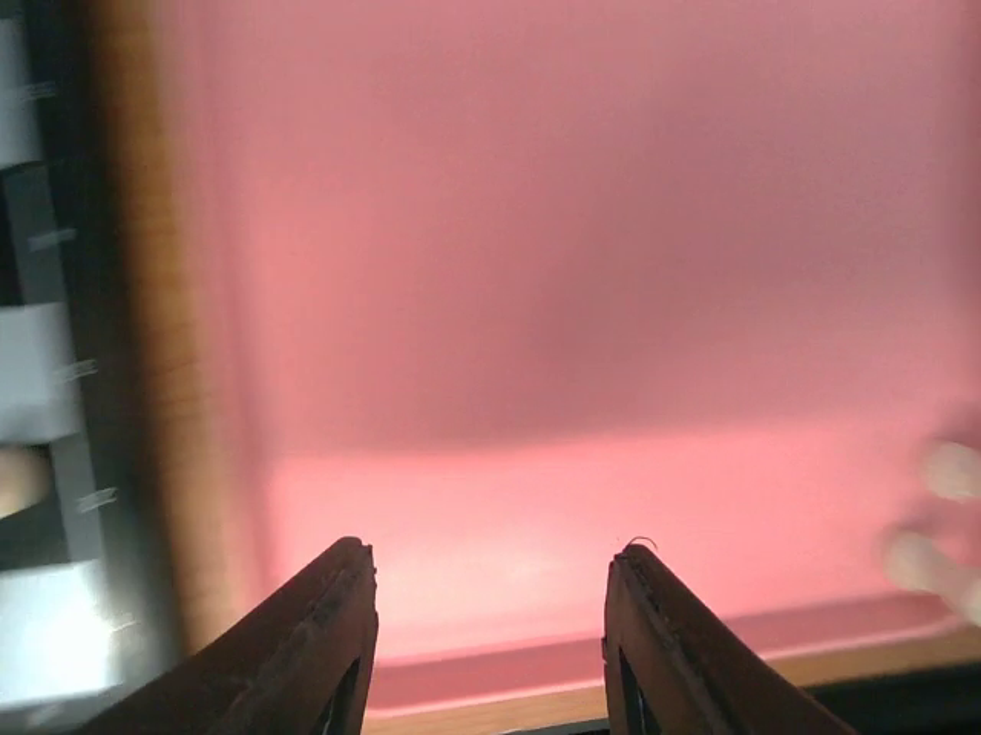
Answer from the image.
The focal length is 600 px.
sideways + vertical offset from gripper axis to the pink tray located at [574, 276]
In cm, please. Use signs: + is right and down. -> (2.0, -2.2)
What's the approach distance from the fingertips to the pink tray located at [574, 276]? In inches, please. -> 3.6
